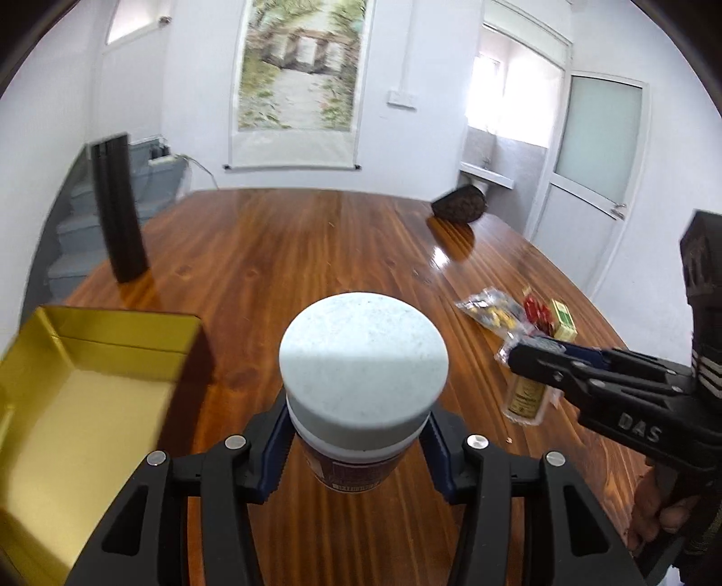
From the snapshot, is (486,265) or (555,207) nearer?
(486,265)

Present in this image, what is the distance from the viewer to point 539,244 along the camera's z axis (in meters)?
1.75

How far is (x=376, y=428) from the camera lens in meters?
0.07

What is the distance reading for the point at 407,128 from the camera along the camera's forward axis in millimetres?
1335

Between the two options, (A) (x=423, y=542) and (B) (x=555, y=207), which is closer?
(A) (x=423, y=542)

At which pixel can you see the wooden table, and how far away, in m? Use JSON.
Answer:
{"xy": [316, 253], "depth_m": 0.414}

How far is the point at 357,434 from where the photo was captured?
0.07 metres

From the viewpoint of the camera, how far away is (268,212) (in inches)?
21.35

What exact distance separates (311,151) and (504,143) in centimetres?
193.7

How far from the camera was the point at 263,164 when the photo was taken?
4.460ft

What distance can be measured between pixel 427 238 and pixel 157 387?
50.1 centimetres

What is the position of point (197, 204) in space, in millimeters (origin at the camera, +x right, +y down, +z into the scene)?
(-395, -280, 577)

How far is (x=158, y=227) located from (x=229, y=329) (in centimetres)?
39.6

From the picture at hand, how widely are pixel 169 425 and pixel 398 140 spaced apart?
1696 mm

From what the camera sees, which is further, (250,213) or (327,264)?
(250,213)

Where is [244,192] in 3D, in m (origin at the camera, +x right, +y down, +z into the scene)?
(-0.301, -0.337, 0.660)

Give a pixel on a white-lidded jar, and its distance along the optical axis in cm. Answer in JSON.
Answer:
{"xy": [363, 361], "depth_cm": 7.9}

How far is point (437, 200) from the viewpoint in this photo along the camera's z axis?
2.085 ft

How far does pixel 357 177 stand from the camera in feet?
4.91
